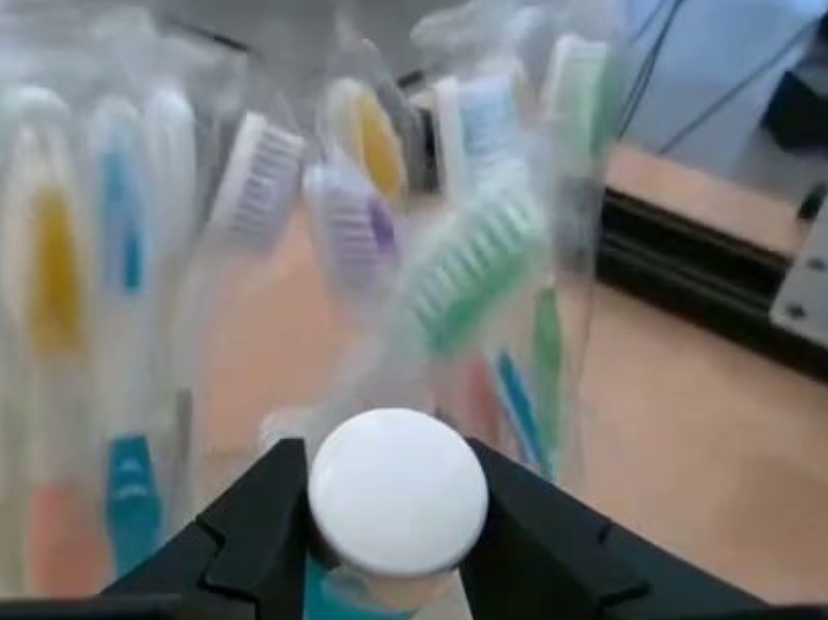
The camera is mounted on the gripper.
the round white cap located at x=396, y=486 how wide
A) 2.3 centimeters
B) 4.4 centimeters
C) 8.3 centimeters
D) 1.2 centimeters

A

